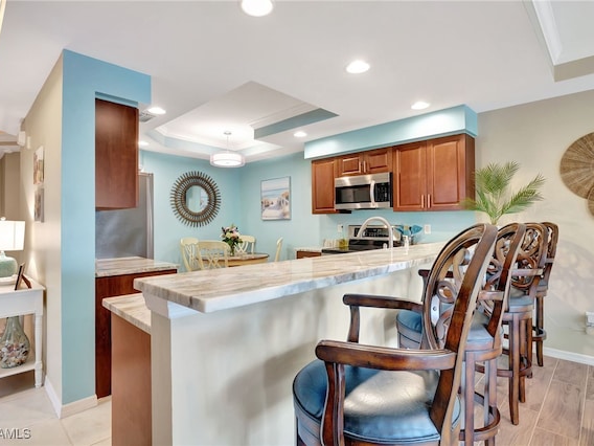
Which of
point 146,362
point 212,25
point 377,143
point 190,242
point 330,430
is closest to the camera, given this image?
point 330,430

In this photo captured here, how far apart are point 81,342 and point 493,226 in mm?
2427

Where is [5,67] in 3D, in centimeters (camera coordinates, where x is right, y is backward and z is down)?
(-208, -230, -111)

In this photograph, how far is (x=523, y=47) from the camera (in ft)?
7.19

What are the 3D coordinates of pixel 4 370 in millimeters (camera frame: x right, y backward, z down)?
(-2122, -2335, 1066)

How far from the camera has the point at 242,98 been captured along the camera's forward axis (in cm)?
354

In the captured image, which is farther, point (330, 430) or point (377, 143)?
point (377, 143)

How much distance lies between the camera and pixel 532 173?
314 centimetres

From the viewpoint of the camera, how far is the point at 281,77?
8.40 feet

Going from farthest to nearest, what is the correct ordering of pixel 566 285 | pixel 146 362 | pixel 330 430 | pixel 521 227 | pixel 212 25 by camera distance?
pixel 566 285 > pixel 212 25 > pixel 521 227 > pixel 146 362 > pixel 330 430

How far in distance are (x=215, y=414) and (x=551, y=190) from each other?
3419 mm

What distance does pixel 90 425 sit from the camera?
77.4 inches

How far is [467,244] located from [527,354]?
172cm

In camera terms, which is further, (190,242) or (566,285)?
(190,242)

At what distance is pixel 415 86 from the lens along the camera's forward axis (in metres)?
2.77

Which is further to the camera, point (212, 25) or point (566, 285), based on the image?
point (566, 285)

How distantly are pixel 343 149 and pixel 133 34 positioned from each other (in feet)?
9.00

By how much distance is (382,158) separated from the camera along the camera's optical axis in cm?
392

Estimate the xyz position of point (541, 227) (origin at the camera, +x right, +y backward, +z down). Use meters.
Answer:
(1.59, -2.14, 0.03)

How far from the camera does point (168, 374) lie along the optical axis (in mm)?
908

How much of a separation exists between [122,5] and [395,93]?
2164 mm

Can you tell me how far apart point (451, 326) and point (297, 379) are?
18.1 inches

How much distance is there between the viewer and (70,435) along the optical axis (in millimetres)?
1878
